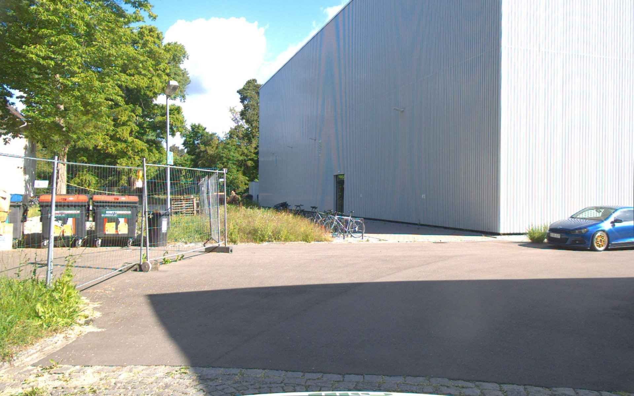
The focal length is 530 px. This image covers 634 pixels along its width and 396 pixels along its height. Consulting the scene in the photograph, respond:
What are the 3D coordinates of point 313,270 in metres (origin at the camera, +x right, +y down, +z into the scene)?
(-0.17, 1.44, 10.63)

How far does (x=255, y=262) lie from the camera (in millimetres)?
11588

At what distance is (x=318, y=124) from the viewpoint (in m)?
44.1

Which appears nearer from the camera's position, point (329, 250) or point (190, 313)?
point (190, 313)

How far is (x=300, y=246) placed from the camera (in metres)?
16.0

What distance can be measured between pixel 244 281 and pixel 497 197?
48.6 feet

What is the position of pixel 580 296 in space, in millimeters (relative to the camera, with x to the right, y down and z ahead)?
(4131, 1554, 8527)

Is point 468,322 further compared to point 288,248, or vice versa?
point 288,248

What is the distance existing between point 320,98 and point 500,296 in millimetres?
36407

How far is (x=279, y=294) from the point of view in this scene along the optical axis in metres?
8.03

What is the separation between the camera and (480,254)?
46.0 feet

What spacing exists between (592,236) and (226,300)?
43.1ft

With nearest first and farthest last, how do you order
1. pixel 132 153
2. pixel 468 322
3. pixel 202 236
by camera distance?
1. pixel 468 322
2. pixel 202 236
3. pixel 132 153

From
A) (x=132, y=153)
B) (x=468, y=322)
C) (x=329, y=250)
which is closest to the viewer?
(x=468, y=322)

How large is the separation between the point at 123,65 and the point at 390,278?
11577mm

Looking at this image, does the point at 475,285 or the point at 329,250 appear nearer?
the point at 475,285

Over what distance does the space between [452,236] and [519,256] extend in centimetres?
695

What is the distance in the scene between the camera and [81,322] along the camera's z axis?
20.7 feet

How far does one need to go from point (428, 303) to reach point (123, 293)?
4.64 meters

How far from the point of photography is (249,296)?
799cm

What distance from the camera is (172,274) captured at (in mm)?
9956

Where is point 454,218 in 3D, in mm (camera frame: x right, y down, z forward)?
(6062, 1026, 24334)

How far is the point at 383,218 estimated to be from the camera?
31.8 m
